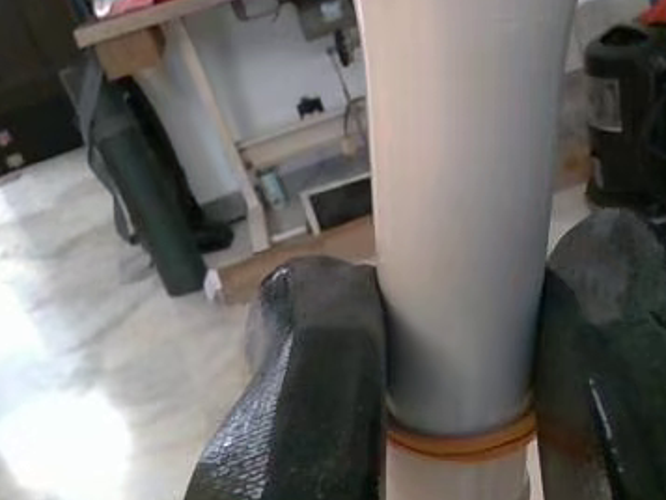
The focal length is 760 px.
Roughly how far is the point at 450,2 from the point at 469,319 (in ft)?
0.118

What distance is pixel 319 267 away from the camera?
96mm

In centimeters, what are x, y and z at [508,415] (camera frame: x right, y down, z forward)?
(2.2, 2.1, 9.5)

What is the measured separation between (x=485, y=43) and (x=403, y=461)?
57 millimetres

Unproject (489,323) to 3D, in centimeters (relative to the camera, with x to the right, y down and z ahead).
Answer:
(1.8, 0.9, 8.7)

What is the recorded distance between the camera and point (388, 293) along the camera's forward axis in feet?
0.299

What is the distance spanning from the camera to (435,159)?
7.7cm

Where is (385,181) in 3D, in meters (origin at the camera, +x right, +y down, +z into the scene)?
(0.006, -0.007, 0.083)

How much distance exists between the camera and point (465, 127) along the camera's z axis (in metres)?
0.074

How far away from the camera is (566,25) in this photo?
73 millimetres

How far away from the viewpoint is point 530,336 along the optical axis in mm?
91

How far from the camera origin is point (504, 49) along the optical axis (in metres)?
0.070

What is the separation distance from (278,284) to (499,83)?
1.60 inches

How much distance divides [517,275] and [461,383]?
0.016m

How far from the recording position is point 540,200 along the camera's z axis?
8.2 centimetres

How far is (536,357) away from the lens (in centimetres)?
9.1
